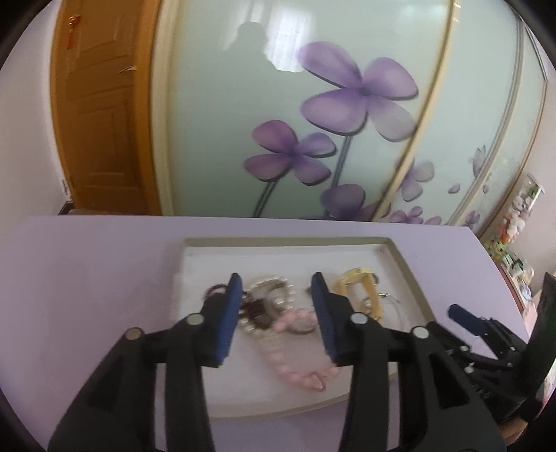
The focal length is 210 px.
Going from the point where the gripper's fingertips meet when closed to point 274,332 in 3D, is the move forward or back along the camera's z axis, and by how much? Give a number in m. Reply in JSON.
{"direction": "forward", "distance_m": 0.068}

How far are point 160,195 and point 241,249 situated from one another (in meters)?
0.528

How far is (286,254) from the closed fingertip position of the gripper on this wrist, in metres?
0.157

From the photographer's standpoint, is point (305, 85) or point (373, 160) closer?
point (305, 85)

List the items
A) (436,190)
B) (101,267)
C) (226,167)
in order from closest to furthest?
(101,267)
(226,167)
(436,190)

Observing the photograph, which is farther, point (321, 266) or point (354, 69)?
point (354, 69)

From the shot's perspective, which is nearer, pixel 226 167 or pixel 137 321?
pixel 137 321

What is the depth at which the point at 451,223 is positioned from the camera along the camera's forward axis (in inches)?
47.62

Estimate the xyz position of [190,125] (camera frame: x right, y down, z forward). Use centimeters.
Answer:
(-24.5, -28.9, 52.0)

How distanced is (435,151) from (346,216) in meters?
0.548

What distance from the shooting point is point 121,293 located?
0.198 m

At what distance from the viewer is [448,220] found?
3.881 ft

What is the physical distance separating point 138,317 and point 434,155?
1.143 m

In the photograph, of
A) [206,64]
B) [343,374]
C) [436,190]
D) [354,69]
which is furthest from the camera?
[436,190]

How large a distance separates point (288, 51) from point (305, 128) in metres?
0.244

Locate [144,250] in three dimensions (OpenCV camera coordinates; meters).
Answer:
(-0.182, 0.032, 0.251)

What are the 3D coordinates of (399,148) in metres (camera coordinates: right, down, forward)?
(0.469, -0.302, 0.681)

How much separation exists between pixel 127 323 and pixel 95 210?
5.562 ft

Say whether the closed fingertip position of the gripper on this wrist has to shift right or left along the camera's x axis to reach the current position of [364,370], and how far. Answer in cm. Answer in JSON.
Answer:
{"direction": "right", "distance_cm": 2.7}

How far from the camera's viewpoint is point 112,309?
0.593 ft

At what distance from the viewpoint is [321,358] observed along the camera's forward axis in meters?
0.187

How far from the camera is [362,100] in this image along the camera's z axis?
53.7cm

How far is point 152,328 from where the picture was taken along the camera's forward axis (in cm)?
18.3

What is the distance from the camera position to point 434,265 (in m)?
0.294

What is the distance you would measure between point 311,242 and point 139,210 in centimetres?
146.2

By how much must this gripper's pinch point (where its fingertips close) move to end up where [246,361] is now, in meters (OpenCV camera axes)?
(-0.029, 0.093, 0.044)

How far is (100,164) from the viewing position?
3.329 ft
